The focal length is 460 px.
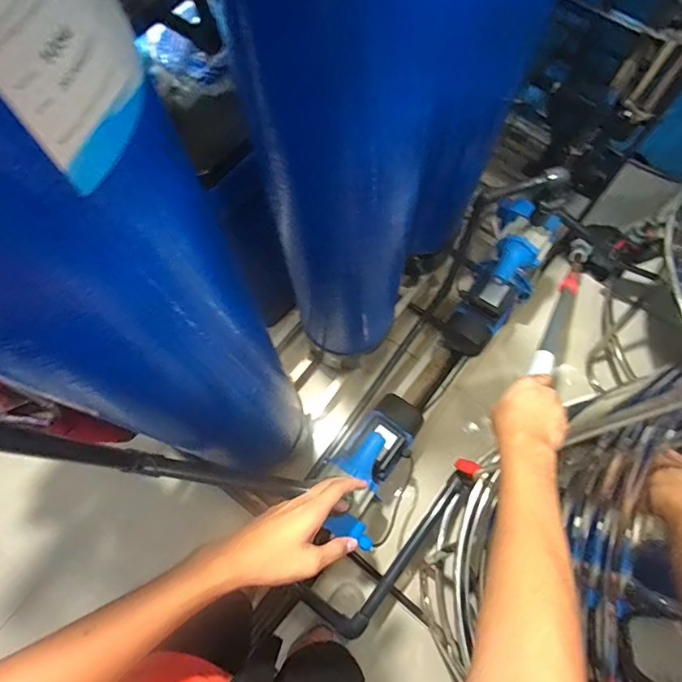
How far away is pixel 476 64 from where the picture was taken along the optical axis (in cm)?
78.6

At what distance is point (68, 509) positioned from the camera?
4.342 feet

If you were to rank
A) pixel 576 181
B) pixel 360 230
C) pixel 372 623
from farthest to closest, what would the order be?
pixel 576 181
pixel 372 623
pixel 360 230

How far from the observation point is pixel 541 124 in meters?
1.483

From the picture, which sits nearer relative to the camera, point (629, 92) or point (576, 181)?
point (629, 92)

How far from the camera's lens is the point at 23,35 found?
19.0cm

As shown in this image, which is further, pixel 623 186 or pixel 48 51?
pixel 623 186

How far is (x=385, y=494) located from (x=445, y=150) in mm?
947

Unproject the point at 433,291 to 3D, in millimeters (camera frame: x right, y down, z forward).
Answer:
(301, -159, 1476)

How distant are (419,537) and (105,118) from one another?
1132 mm

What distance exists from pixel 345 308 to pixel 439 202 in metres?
0.363

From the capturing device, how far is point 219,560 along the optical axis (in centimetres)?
39.9

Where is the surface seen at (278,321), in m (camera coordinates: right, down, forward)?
(-0.207, -0.065, 1.500)

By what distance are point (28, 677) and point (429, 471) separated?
3.666ft

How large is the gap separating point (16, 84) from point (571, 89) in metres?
1.587

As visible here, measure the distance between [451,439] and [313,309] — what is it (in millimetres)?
609

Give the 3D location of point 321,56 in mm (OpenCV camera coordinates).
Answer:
(-23, -325, 520)

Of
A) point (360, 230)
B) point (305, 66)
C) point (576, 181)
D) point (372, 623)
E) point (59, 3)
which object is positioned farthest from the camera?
point (576, 181)

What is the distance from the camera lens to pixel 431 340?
143.0 cm

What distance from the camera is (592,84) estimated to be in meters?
1.346

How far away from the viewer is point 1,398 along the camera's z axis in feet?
2.349

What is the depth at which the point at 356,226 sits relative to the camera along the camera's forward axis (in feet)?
2.578

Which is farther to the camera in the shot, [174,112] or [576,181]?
[576,181]
